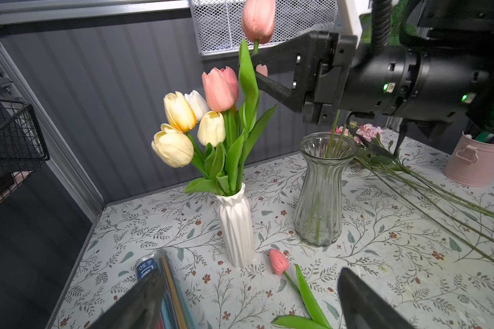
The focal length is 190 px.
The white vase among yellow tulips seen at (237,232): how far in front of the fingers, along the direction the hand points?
I'd say 19.2 centimetres.

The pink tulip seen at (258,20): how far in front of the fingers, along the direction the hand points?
I'd say 16.0 centimetres.

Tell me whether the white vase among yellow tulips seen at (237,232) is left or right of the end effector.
Left!

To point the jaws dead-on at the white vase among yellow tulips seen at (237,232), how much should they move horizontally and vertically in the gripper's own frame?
Shift 2.0 centimetres to the left and 15.8 centimetres down.

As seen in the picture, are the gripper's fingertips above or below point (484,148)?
In the picture, the gripper's fingertips are below point (484,148).

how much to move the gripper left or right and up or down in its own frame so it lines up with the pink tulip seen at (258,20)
To line the gripper up with the pink tulip seen at (258,20) in its own frame, it should move 0.9 centimetres to the right and 12.5 centimetres up.

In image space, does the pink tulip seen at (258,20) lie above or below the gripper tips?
The pink tulip seen at (258,20) appears above the gripper tips in the 2D image.

